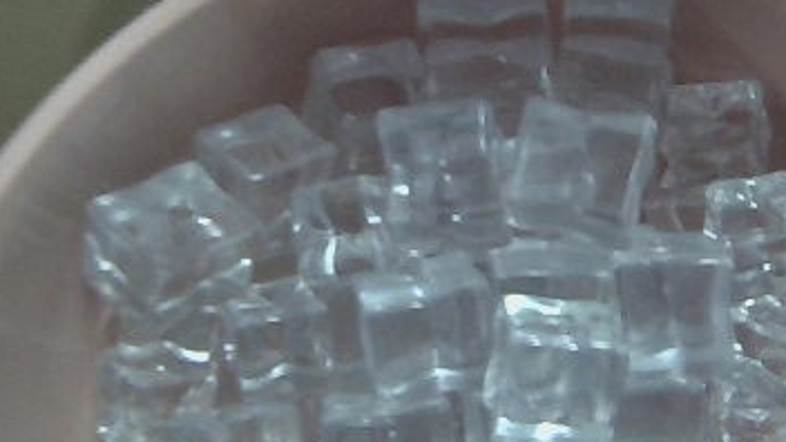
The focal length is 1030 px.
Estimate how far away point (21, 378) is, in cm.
18.4
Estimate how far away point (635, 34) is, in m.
0.197
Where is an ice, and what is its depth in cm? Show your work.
Pixel: (579, 175)
Opposite edges: (511, 161), (646, 182)
Apparent size = √((646 - 511)² + (182 - 161)²) = 137 px
Real size ≈ 2.5 cm
Depth = focal length × real size / apparent size = 1030 × 2.5 / 137 = 18.8 cm
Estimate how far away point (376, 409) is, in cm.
19.7
